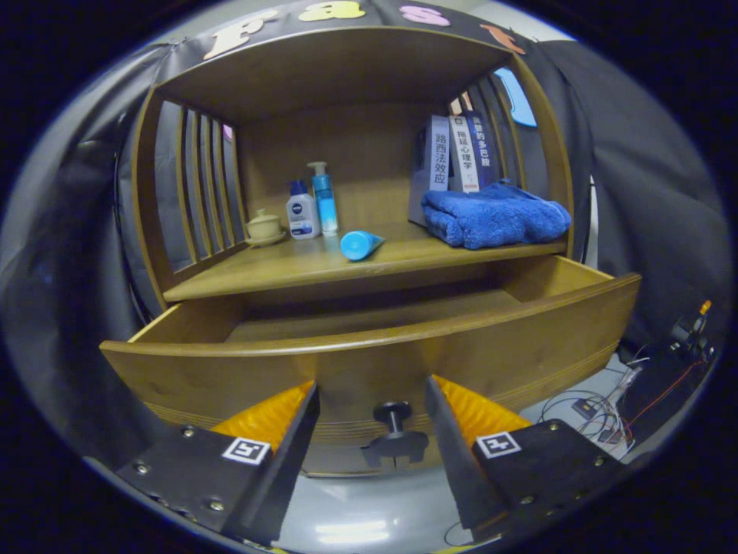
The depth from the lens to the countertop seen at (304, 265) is 0.291 m.
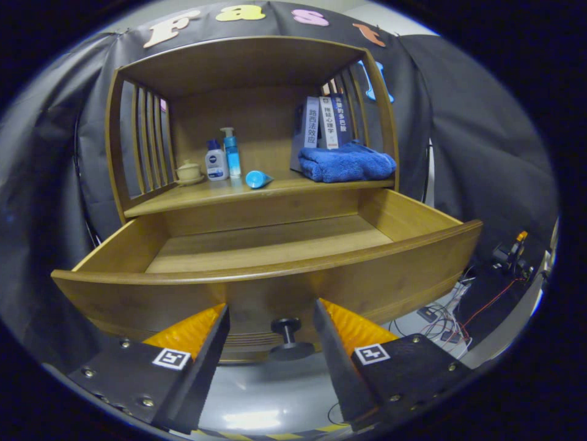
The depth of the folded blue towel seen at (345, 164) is 0.343 m.
